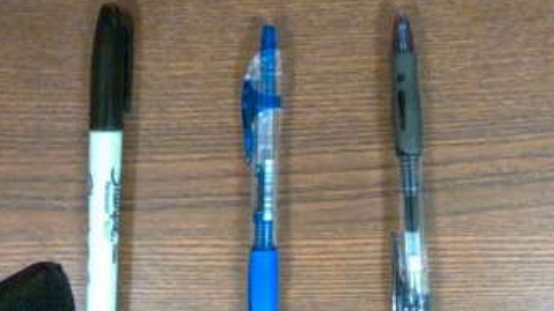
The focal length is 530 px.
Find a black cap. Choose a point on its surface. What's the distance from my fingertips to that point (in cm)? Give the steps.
Where the fingertips would meet: at (328, 289), depth ≈ 9.5 cm
Black cap: at (113, 38), depth ≈ 20.8 cm
Ahead = object depth - fingertip depth = 20.8 - 9.5 = 11.3 cm
Right of the fingertips ≈ -8.6 cm
Down from the fingertips ≈ -5.9 cm
Distance = √(ahead² + right² + down²) = √(11.3² + (-8.6)² + (-5.9)²) = 15.4 cm
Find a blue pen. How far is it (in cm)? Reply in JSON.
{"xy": [261, 85], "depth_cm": 20.9}
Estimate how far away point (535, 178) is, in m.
0.216
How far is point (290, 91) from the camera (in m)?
0.217
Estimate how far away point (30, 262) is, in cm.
21.6
